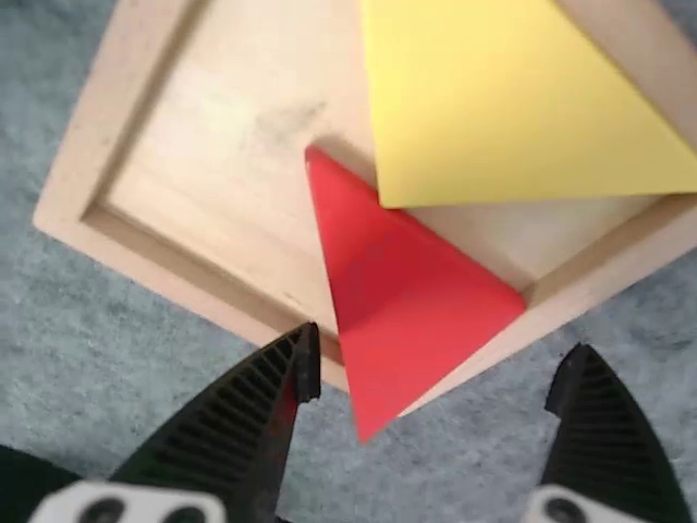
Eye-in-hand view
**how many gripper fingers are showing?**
there are two gripper fingers showing.

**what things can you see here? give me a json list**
["red triangle", "yellow triangle", "wooden tray", "grey surface", "black gripper fingers"]

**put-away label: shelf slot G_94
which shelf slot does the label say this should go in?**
it should go in shelf slot G_94.

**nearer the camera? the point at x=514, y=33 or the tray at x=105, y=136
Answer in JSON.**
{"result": "point at x=514, y=33"}

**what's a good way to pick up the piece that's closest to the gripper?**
grip it gently by its opposite edges and lift it straight up so it doesn't catch on anything.

